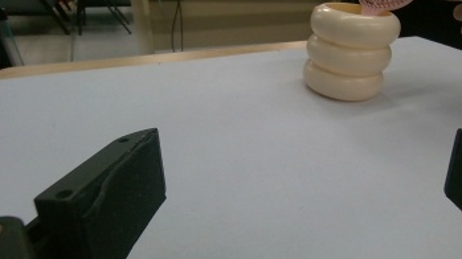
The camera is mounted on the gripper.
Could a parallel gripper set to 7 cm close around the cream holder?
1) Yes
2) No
2
